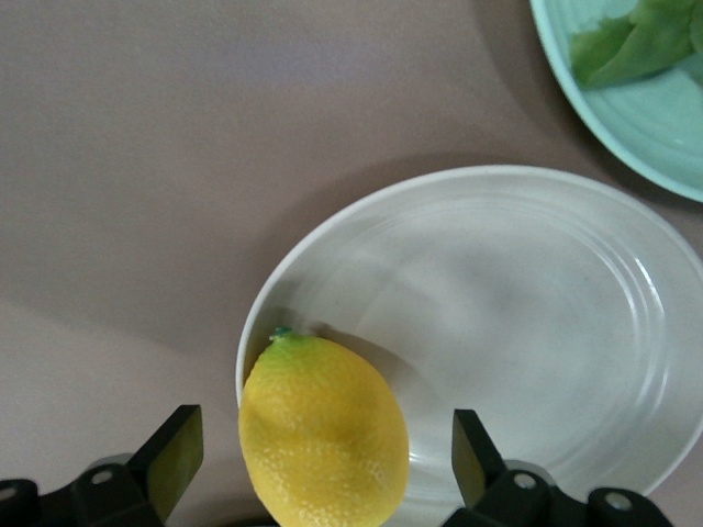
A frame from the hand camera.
Tell the distance of the fingers tips to the plate at (528,329).
Options: 9.6 centimeters | 18.5 centimeters
9.6 centimeters
Measure how far the lemon at (323,435) is from the gripper's fingertips.
2.0 centimeters
